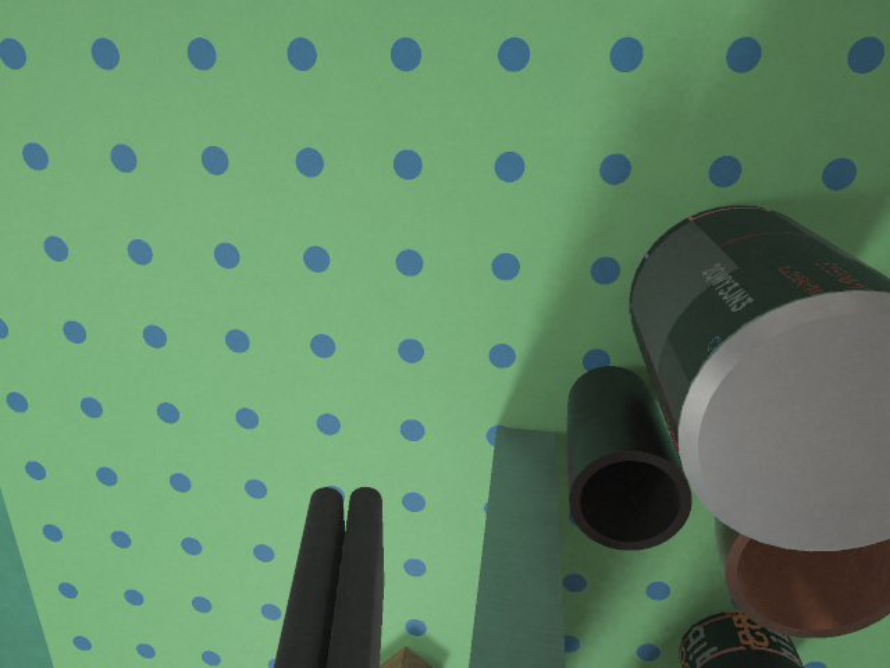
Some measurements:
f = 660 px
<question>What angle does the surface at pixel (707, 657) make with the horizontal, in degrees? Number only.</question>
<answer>90</answer>
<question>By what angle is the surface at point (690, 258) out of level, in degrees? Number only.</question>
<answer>90</answer>
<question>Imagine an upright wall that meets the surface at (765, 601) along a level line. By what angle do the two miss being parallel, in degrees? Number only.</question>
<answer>3</answer>
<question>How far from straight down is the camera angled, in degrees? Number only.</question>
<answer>23</answer>
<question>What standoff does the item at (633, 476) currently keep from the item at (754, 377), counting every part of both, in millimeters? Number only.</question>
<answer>7</answer>
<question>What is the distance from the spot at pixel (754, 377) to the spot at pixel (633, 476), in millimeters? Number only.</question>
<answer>110</answer>
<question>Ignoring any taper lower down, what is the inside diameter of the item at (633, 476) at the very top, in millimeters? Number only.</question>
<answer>33</answer>
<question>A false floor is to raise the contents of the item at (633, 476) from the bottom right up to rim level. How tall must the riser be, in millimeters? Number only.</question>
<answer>66</answer>
